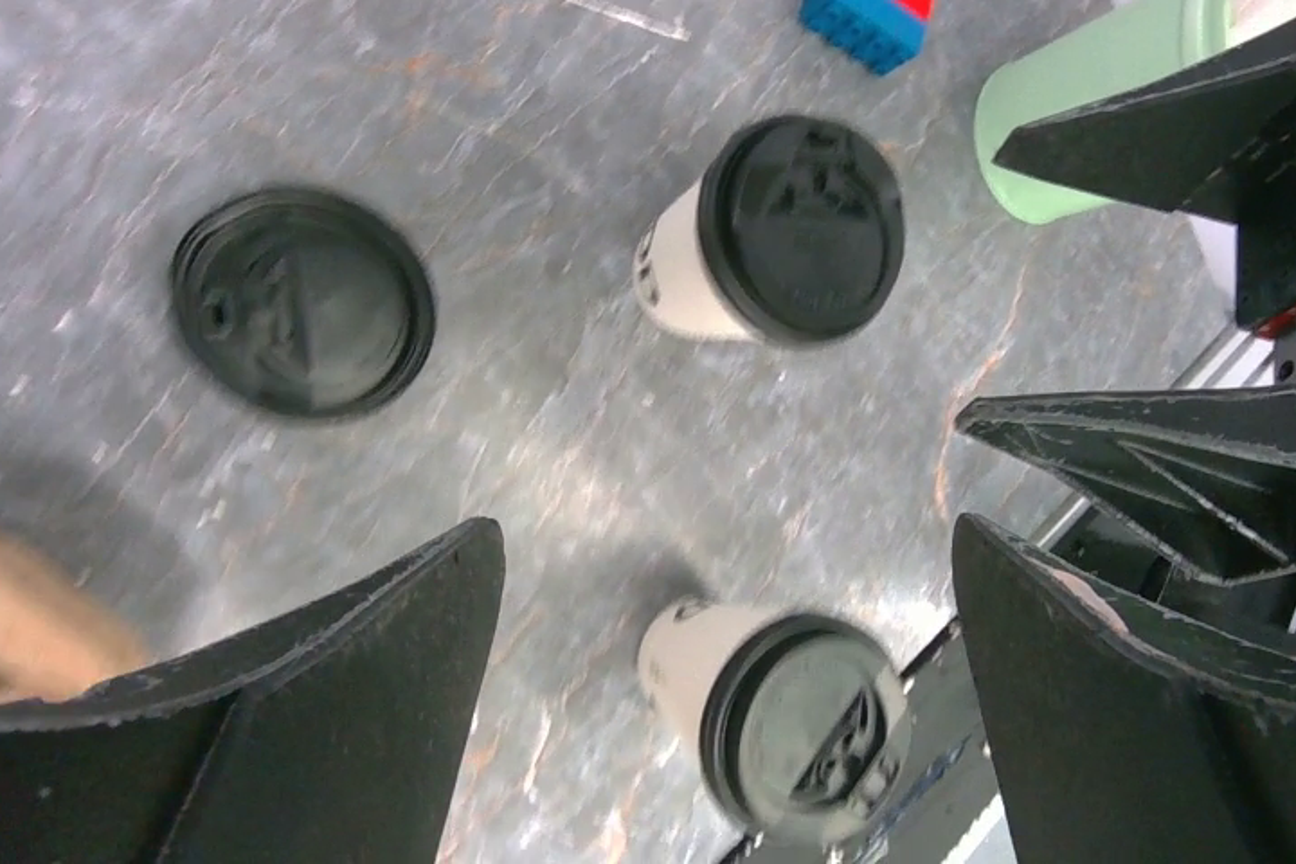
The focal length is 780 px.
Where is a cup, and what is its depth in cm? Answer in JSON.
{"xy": [771, 684], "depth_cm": 28.7}
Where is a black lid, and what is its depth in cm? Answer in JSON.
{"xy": [299, 287], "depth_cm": 30.7}
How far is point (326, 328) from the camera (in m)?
0.31
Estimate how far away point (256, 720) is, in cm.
7.2
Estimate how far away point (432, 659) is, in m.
0.11
